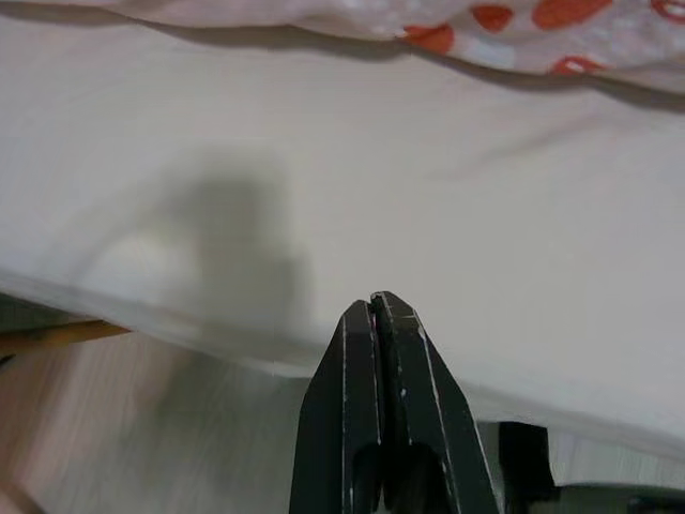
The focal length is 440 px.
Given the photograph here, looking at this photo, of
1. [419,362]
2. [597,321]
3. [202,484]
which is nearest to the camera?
[419,362]

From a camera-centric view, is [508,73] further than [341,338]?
Yes

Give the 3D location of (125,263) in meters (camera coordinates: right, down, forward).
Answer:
(-0.133, 0.005, 0.262)

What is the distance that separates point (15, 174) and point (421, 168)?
0.825 ft

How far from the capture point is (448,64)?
26.5cm

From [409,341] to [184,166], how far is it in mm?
227

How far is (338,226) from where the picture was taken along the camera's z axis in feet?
0.85

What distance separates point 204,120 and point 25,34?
5.27 inches

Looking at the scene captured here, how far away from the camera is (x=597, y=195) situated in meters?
0.26

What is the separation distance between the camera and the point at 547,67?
0.822 ft

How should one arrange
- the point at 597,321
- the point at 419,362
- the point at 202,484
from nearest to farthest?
the point at 419,362 < the point at 597,321 < the point at 202,484

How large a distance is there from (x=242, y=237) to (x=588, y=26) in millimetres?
213

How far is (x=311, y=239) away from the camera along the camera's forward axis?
0.848ft

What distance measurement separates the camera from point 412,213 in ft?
0.85

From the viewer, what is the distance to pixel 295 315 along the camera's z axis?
0.26 m

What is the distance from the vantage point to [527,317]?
0.816 ft

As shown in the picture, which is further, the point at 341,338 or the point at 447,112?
the point at 447,112

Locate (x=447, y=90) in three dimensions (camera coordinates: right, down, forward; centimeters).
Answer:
(6.2, -10.1, 26.4)

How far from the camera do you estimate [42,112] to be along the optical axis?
27.3cm

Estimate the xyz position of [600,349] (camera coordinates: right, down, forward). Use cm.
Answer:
(14.5, 5.3, 24.6)
